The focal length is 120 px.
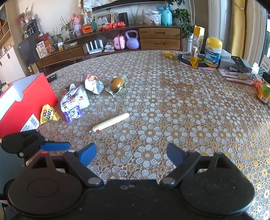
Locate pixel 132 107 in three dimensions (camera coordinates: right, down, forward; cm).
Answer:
(0.1, -1.7, 28.2)

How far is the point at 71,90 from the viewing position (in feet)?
1.005

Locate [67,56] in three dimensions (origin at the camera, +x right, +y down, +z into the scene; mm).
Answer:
(-1044, -932, 1681)

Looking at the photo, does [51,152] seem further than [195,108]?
No

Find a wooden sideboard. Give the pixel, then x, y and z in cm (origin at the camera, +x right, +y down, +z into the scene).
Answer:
[158, 38], at (31.7, -92.7, 130.0)

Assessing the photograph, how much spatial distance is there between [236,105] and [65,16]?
8.010ft

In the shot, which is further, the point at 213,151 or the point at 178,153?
the point at 213,151

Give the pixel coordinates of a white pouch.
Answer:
[74, 100]

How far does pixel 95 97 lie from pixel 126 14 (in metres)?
1.682

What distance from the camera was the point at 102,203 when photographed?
0.137 feet

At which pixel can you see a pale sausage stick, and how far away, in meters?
(111, 122), 0.248 meters

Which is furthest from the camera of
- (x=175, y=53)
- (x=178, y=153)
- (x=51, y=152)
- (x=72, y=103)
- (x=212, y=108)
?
(x=175, y=53)

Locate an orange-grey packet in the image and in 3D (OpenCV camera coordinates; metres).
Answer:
(93, 84), at (-0.097, -0.077, 0.300)

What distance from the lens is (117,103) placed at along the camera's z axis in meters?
0.297

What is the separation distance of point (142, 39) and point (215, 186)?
5.363ft

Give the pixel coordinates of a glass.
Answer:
[188,48]

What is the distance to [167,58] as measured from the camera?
1.473ft

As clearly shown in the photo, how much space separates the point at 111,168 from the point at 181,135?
0.443 ft

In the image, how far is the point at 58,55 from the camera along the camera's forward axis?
5.469 feet

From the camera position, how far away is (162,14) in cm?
112.5

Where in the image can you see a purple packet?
[74, 114]

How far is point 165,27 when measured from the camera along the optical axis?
1178 millimetres

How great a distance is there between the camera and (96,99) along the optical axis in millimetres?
320
